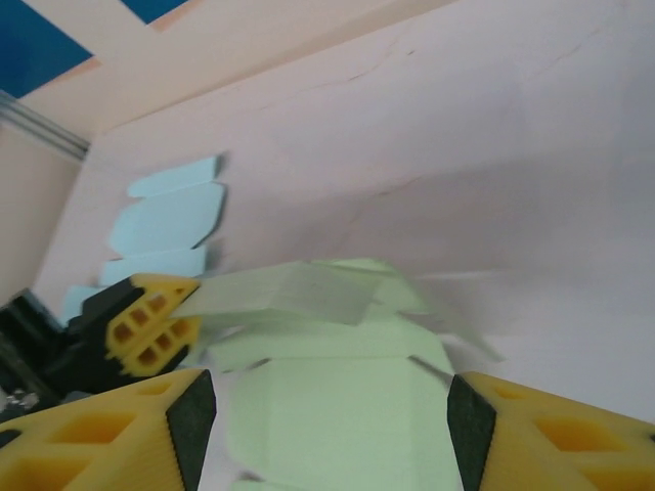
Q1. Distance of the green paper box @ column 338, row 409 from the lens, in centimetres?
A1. 33.4 centimetres, roughly.

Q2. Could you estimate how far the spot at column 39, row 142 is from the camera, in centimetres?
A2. Somewhere near 76.8 centimetres.

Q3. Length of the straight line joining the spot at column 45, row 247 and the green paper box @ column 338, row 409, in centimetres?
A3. 71.3 centimetres or so.

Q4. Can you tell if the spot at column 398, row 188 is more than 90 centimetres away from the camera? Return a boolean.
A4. false

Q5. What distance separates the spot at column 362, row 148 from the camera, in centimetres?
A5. It's 42.6 centimetres away.

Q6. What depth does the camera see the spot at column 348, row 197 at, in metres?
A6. Roughly 0.411 metres from the viewpoint.

